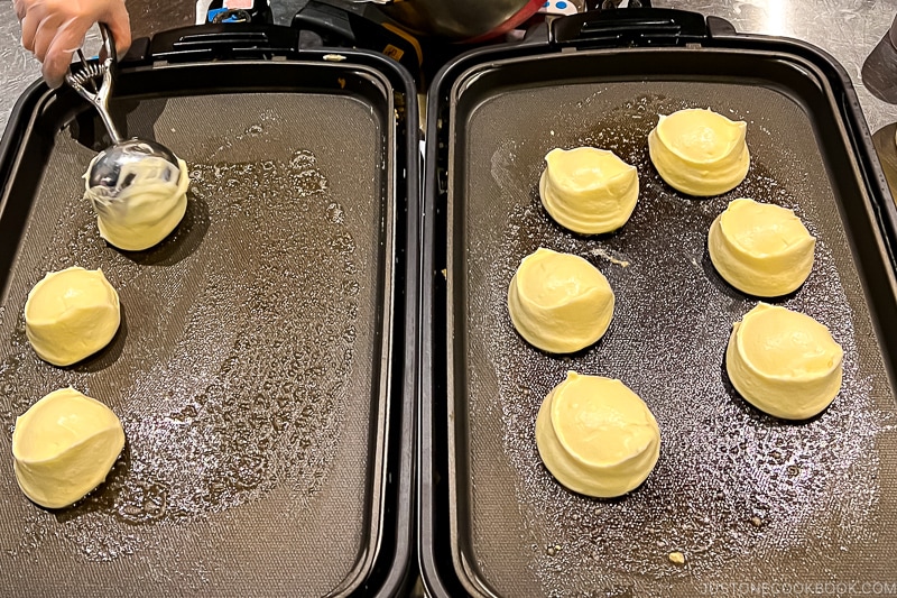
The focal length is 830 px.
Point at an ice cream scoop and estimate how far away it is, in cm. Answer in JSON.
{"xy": [121, 149], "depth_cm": 60.0}
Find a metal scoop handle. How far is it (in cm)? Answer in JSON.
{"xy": [101, 79], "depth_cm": 63.1}
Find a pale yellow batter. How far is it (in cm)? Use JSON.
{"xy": [597, 435], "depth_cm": 51.4}
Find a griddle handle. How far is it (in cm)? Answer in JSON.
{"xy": [629, 28], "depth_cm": 64.7}
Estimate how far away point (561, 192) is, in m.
0.592
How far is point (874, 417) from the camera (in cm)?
53.6
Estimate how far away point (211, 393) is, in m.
0.555
